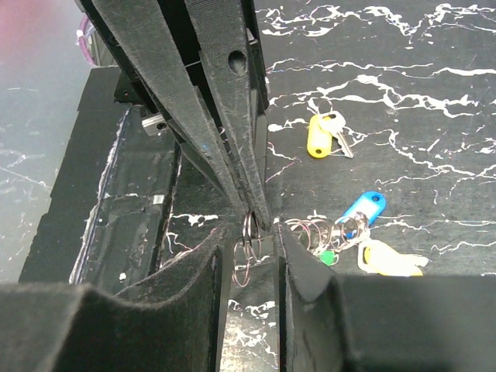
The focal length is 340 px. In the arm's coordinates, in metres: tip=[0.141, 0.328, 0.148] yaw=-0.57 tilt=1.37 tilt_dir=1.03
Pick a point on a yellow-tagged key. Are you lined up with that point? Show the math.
Yellow-tagged key: pixel (320, 139)
Where the gripper would land, going straight down: (254, 236)
Offset right in the image: about 0.045 m
Offset up in the image: about 0.136 m
Image right, in the arm's axes = (cos(yaw), sin(yaw)) = (cos(-0.57), sin(-0.57)) = (0.842, -0.540)
Image up, in the arm's axes = (-sin(yaw), cos(yaw)) = (0.540, 0.842)
Move = offset right * image right + offset up * image up = 0.045 * (0.842, -0.540) + 0.136 * (0.540, 0.842) = (0.111, 0.090) m
Target = tip + move = (0.141, 0.328) + (0.111, 0.090) = (0.252, 0.418) m
Distance to move = sqrt(0.111^2 + 0.090^2) = 0.143 m
Lined up (within 0.02 m)? 0.143 >= 0.02, so no
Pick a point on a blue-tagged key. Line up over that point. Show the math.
Blue-tagged key: pixel (370, 204)
Where the gripper would land, going straight down: (254, 236)
Offset right in the image: about 0.081 m
Offset up in the image: about 0.065 m
Image right, in the arm's axes = (cos(yaw), sin(yaw)) = (cos(-0.57), sin(-0.57)) = (0.842, -0.540)
Image up, in the arm's axes = (-sin(yaw), cos(yaw)) = (0.540, 0.842)
Move = offset right * image right + offset up * image up = 0.081 * (0.842, -0.540) + 0.065 * (0.540, 0.842) = (0.103, 0.011) m
Target = tip + move = (0.141, 0.328) + (0.103, 0.011) = (0.244, 0.339) m
Distance to move = sqrt(0.103^2 + 0.011^2) = 0.104 m
Lined up to begin with (within 0.02 m)? 0.104 >= 0.02, so no
